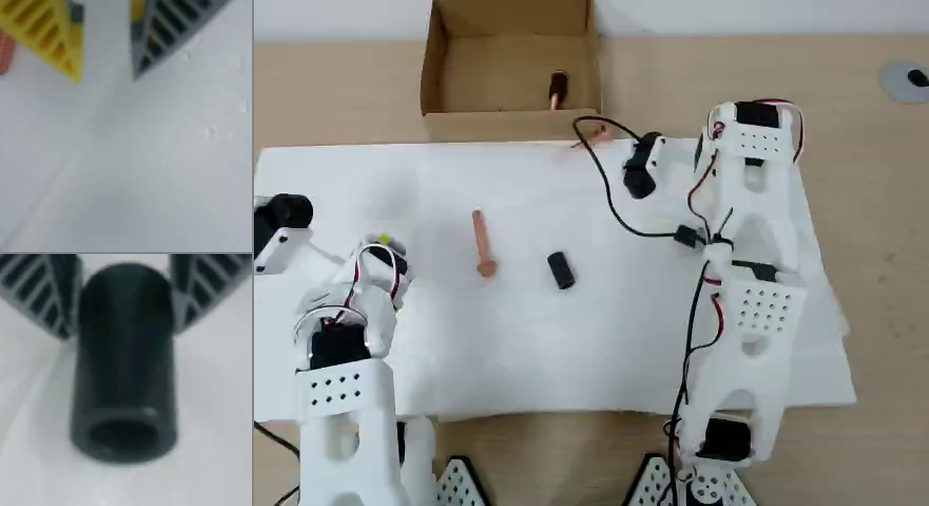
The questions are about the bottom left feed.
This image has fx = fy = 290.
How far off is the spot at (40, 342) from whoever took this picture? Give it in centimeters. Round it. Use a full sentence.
The estimated depth of the spot at (40, 342) from the camera is 13 cm.
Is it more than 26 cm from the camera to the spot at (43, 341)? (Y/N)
N
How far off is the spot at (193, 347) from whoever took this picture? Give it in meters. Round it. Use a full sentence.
The spot at (193, 347) has a depth from the camera of 0.14 m.
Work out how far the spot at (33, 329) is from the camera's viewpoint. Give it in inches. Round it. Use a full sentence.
Along the camera's viewing axis, the spot at (33, 329) is 5 in out.
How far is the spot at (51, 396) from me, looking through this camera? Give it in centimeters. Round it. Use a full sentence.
Seen from the camera, the spot at (51, 396) lies at a depth of 15 cm.
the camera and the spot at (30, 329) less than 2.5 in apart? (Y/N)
N
